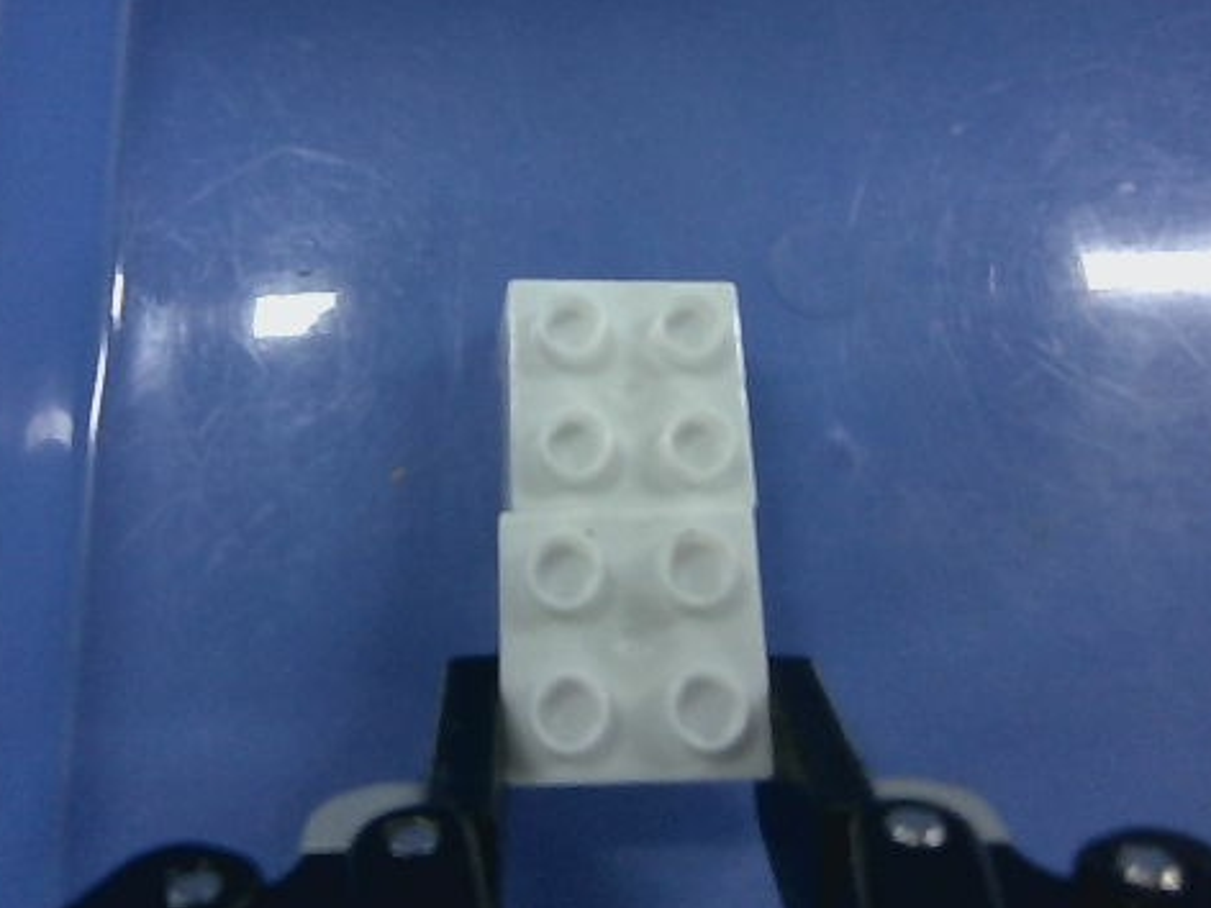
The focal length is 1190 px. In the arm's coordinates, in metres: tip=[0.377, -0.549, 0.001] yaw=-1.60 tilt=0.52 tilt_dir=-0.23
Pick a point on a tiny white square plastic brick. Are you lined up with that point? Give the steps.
Tiny white square plastic brick: at (624, 368)
Where the gripper would land: (632, 740)
Offset right in the image ≈ -0.002 m
Offset up in the image ≈ 0.045 m
Image right, in the arm's axes = (cos(yaw), sin(yaw)) = (cos(-1.60), sin(-1.60)) = (-0.029, -1.000)
Image up, in the arm's axes = (-sin(yaw), cos(yaw)) = (1.000, -0.029)
Move = offset right × image right + offset up × image up = -0.002 × (-0.029, -1.000) + 0.045 × (1.000, -0.029) = (0.045, 0.001) m
Target = tip + move = (0.377, -0.549) + (0.045, 0.001) = (0.422, -0.548) m
Distance to move = √(0.045² + 0.001²) = 0.045 m
Lined up (within 0.02 m)? 0.045 ≥ 0.02, so no
